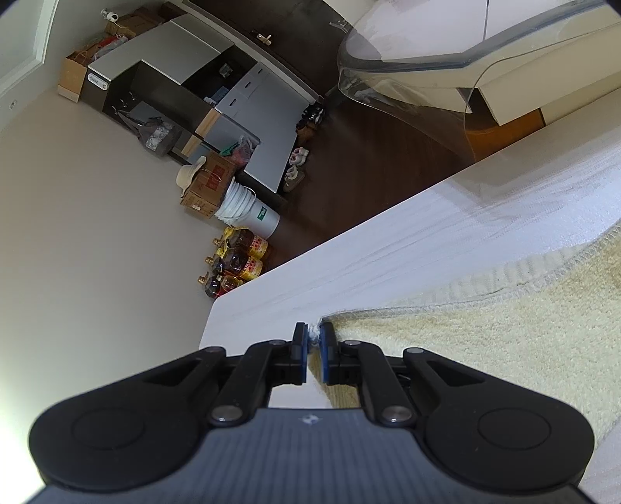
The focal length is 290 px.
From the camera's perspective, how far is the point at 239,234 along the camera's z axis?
185.3 centimetres

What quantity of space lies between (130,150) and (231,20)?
190.0 cm

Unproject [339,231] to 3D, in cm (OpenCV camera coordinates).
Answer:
(13.9, -15.3, 148.1)

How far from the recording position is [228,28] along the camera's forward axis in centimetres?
224.6

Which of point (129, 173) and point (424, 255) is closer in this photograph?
point (424, 255)

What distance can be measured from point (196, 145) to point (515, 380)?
2.53 metres

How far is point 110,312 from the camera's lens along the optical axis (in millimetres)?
1381

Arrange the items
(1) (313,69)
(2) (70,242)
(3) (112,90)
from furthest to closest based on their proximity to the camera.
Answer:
1. (1) (313,69)
2. (3) (112,90)
3. (2) (70,242)

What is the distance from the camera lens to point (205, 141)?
2.18 m

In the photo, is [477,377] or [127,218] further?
[127,218]

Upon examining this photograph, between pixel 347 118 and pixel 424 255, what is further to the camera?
pixel 347 118

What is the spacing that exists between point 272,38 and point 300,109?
2.997 ft

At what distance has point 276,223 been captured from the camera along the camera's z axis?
2087 millimetres

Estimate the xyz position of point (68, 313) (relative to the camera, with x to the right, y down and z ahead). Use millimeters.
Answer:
(-1383, 296, 1189)

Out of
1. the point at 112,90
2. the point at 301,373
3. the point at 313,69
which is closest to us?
the point at 301,373

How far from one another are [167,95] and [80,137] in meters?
0.78

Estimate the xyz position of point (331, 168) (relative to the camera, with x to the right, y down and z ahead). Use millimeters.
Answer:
(132, -634, 1913)

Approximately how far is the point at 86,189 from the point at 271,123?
162.6 centimetres

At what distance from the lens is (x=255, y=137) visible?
7.093ft

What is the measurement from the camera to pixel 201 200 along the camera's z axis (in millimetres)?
1776

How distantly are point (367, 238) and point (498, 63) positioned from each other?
197 millimetres

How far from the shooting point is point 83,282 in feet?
4.29

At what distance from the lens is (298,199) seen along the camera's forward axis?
2050mm
